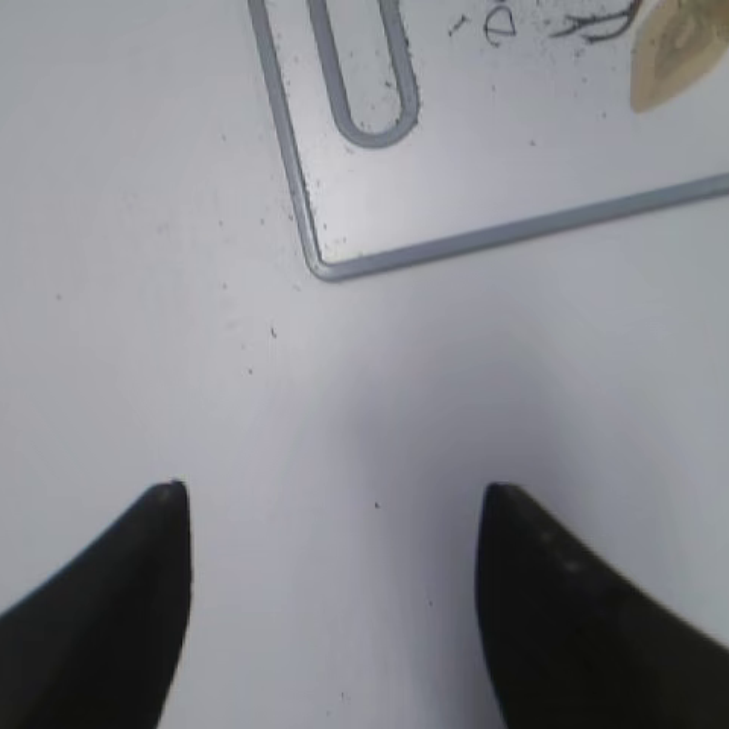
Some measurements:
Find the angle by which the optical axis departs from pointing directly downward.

3°

